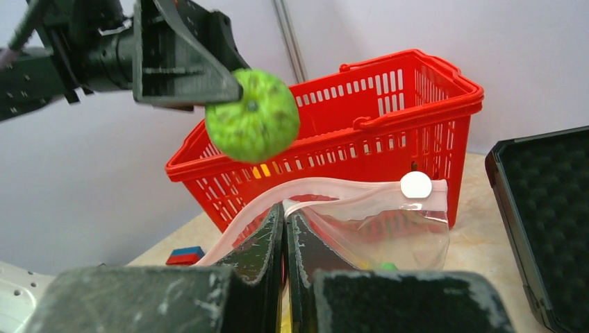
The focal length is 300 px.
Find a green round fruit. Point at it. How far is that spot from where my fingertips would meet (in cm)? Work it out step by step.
Where the fingertips would meet: at (286, 210), depth ≈ 14.9 cm
Green round fruit: at (252, 125), depth ≈ 22.7 cm
Ahead = object depth - fingertip depth = 22.7 - 14.9 = 7.8 cm
Right of the fingertips ≈ -2.8 cm
Down from the fingertips ≈ -5.3 cm
Total distance = sqrt(ahead^2 + right^2 + down^2) = sqrt(7.8^2 + (-2.8)^2 + (-5.3)^2) = 9.8 cm
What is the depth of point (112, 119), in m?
0.662
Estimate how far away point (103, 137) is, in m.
0.657
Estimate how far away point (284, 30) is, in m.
0.897
